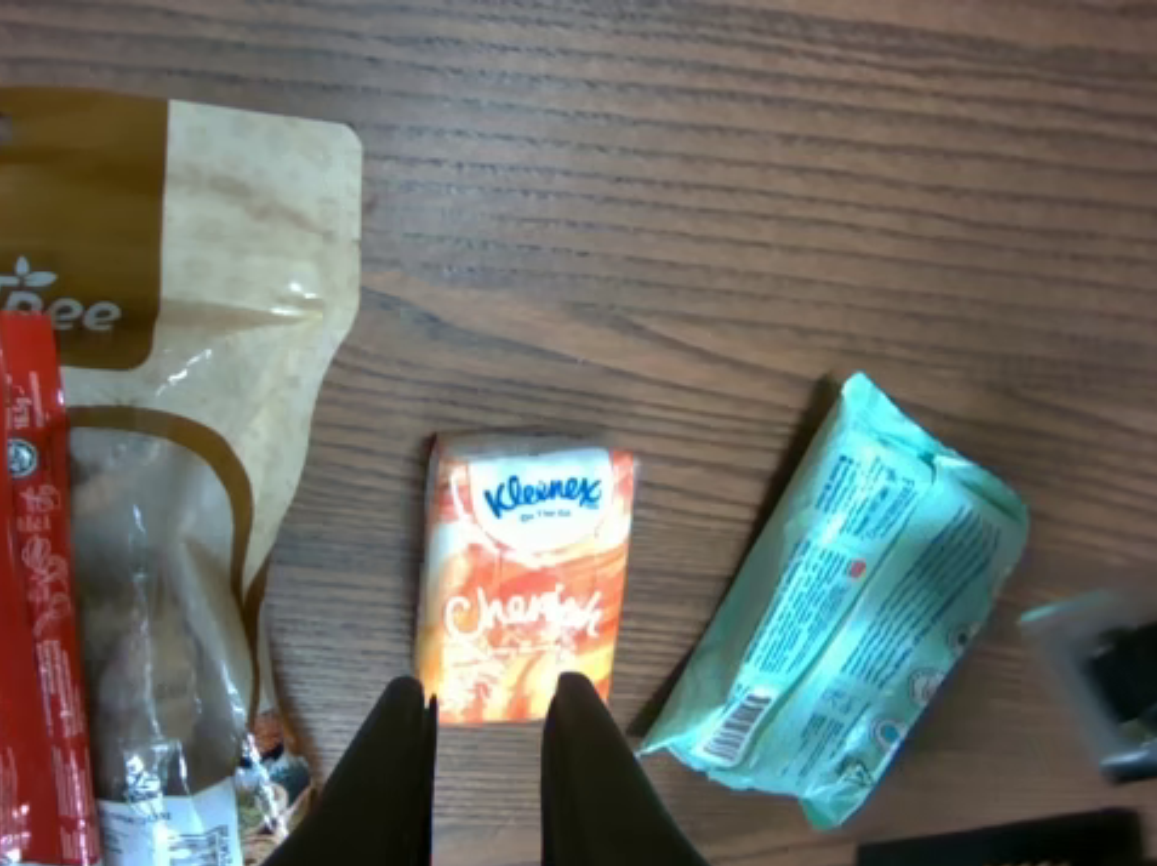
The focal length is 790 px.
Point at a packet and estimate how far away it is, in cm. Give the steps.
Location: (874, 571)
Opposite edges: (752, 789), (945, 446)
Size in pixels = √((945 - 752)² + (789 - 446)²) = 394 px
Real size ≈ 12.1 cm
Depth = focal length · real size / size in pixels = 790 · 12.1 / 394 = 24.3 cm
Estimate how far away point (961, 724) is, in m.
0.282
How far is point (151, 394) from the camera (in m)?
0.168
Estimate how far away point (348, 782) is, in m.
0.068
